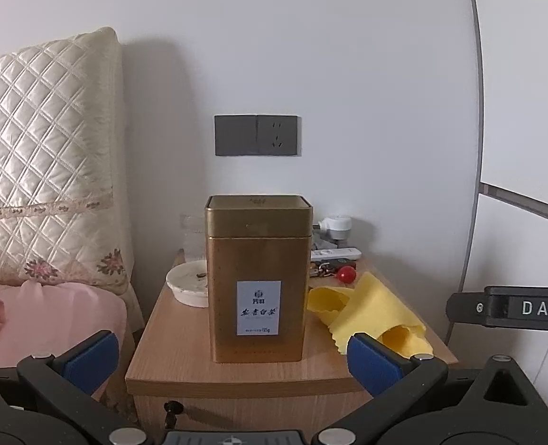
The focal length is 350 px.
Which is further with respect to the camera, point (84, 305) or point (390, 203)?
point (390, 203)

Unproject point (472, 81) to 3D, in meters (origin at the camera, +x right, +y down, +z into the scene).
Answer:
(0.523, -0.372, 0.764)

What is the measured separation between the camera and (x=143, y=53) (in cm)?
65.6

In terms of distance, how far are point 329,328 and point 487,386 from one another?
1.241ft

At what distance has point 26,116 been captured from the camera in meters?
0.529

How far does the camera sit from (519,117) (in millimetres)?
670

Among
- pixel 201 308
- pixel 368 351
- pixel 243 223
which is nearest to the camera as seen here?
pixel 368 351

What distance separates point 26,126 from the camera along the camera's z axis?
0.532 m

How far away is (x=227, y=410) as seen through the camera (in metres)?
0.352

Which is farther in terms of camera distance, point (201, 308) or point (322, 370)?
point (201, 308)

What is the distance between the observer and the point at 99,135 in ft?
1.925

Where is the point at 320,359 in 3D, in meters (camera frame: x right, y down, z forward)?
(0.057, 0.159, 0.390)

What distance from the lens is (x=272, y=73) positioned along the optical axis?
0.702 meters

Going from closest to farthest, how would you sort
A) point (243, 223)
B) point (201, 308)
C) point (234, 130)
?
1. point (243, 223)
2. point (201, 308)
3. point (234, 130)

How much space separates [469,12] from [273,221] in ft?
2.838

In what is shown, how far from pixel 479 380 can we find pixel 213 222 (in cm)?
28.8

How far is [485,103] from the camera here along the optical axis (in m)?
0.786

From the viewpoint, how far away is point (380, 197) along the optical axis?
798 mm

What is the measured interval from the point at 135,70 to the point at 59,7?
10.63 inches

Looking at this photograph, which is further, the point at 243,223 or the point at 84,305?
the point at 84,305

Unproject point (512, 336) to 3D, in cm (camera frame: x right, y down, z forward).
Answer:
(58.7, 25.8, 68.3)

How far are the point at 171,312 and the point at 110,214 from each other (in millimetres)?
253

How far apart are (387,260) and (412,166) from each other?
23.5 cm
